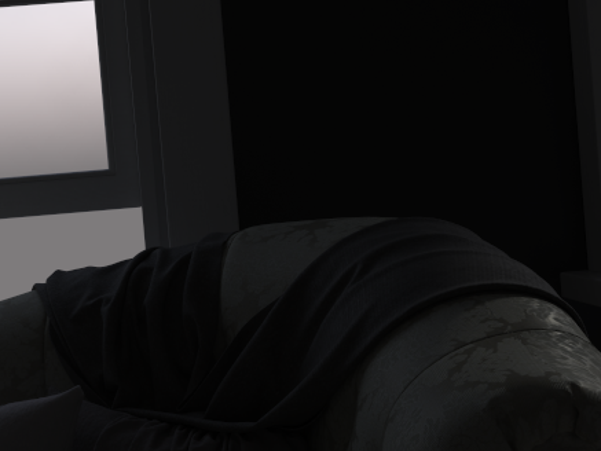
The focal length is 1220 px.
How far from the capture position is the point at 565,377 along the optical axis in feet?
5.26

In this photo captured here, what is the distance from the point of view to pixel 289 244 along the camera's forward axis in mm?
2373

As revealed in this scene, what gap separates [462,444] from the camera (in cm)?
158

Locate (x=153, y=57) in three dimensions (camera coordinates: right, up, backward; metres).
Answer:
(-0.37, 0.42, -3.04)

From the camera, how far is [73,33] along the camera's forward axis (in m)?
3.11

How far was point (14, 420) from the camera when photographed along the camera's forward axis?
2.14 meters

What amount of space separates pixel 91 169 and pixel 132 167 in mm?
111

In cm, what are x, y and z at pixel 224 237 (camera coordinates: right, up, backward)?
(-16, -2, -255)

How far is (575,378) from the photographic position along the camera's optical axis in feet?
5.27

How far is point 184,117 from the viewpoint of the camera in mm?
3044

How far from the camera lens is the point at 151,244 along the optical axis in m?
3.07

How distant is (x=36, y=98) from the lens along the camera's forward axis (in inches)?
122

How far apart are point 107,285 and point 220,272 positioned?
10.4 inches

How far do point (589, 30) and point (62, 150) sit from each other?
54.5 inches

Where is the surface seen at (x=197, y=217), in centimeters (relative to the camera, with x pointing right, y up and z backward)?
(-26, 2, -305)
